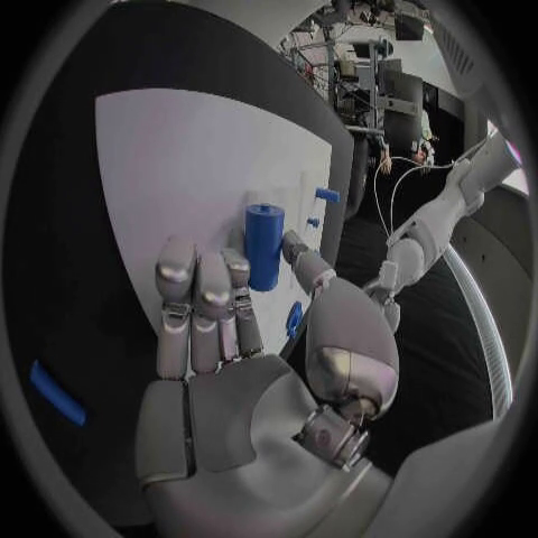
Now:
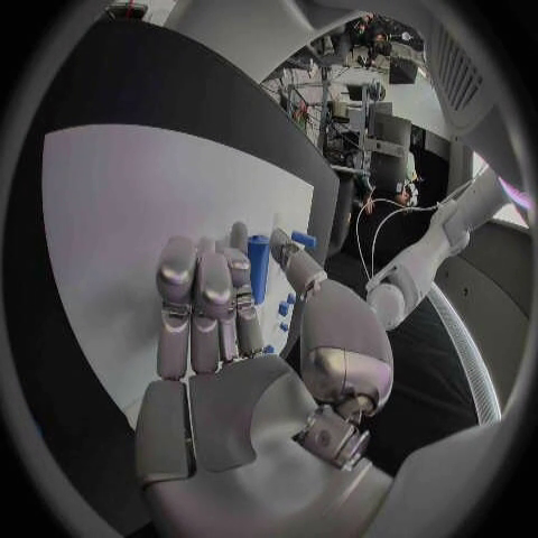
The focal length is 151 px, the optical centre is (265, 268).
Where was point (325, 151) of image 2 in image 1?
[336, 111]
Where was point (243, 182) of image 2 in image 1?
[273, 140]
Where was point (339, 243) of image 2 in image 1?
[355, 206]
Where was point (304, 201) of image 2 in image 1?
[323, 158]
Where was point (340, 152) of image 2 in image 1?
[351, 112]
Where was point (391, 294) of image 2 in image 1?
[411, 249]
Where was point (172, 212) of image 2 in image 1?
[217, 167]
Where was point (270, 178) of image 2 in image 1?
[294, 137]
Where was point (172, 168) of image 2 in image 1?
[214, 128]
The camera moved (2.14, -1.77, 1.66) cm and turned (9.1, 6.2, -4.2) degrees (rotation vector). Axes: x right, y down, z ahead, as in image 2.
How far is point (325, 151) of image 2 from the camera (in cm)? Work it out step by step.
In image 1: (336, 111)
Lens distortion: too large to triangulate
Depth ≈ 108.6 cm
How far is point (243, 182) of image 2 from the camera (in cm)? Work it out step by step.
In image 1: (273, 140)
Lens distortion: too large to triangulate
Depth ≈ 14.2 cm
